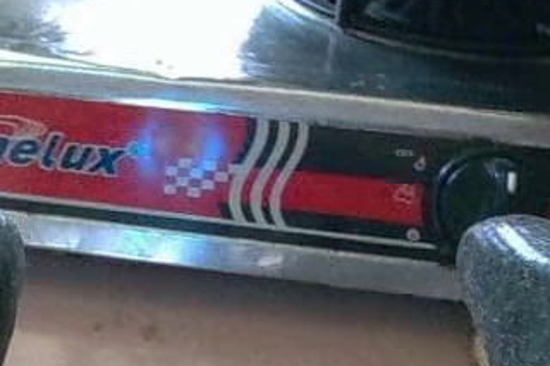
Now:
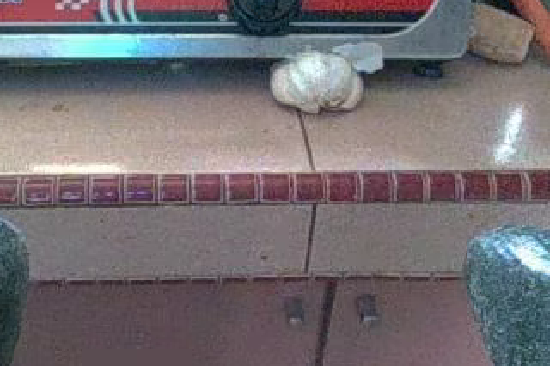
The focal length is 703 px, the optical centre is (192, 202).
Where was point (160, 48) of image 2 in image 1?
[312, 269]
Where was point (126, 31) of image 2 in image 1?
[264, 238]
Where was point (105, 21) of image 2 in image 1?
[235, 219]
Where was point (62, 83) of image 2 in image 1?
[160, 284]
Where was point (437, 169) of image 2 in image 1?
out of view
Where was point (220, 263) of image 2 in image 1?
out of view
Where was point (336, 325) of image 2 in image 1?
out of view
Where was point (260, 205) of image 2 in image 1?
out of view
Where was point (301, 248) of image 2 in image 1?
out of view
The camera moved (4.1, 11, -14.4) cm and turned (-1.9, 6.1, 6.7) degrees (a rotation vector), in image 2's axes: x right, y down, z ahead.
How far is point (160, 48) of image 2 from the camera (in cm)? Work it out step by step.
Same point in image 1: (312, 269)
Lens distortion: small
Without the rotation = (312, 269) rotated by (1.9, -6.1, -6.7) degrees = (242, 235)
Parallax in y = 235 - 48 = 187 px
Pixels from centre = 235 - 202 = 33 px
Depth = (focal length * move down - pixels from centre * move ahead) / parallax = (703 * 11 - 33 * (-14.4)) / 187 = (7733 - (-475.2)) / 187 = 8208.2 / 187 = 43.9 cm
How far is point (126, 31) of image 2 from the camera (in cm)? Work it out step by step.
Same point in image 1: (264, 238)
Lens distortion: small
Without the rotation = (264, 238) rotated by (1.9, -6.1, -6.7) degrees = (191, 210)
Parallax in y = 210 - 31 = 179 px
Pixels from centre = 210 - 202 = 8 px
Depth = (focal length * move down - pixels from centre * move ahead) / parallax = (703 * 11 - 8 * (-14.4)) / 179 = (7733 - (-115.2)) / 179 = 7848.2 / 179 = 43.8 cm
